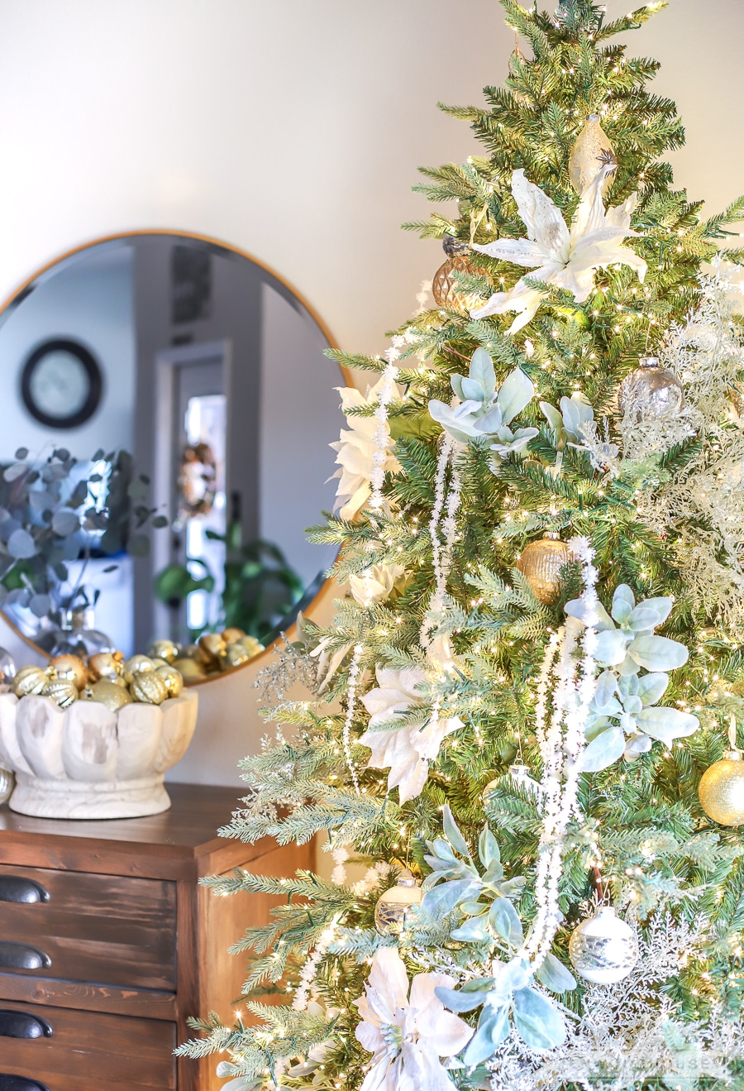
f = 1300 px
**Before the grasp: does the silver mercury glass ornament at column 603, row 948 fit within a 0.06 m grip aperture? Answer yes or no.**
No.

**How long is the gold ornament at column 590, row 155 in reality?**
About 0.11 m.

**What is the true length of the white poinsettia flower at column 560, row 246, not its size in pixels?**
About 0.26 m.

